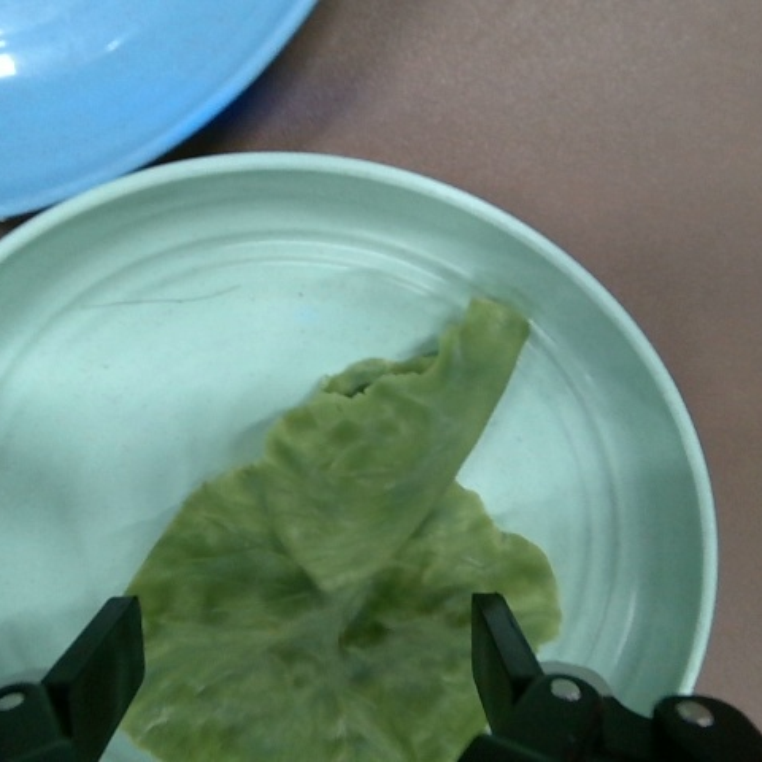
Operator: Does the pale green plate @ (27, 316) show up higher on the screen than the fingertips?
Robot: yes
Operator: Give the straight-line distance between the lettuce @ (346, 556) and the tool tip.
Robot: 1.0 in
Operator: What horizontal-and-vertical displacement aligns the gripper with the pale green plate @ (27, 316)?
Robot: left: 2.4 in, up: 3.0 in
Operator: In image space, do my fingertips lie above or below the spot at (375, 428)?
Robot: below
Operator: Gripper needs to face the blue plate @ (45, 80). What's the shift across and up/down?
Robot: left: 2.3 in, up: 5.2 in
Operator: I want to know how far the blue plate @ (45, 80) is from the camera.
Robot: 5.5 in
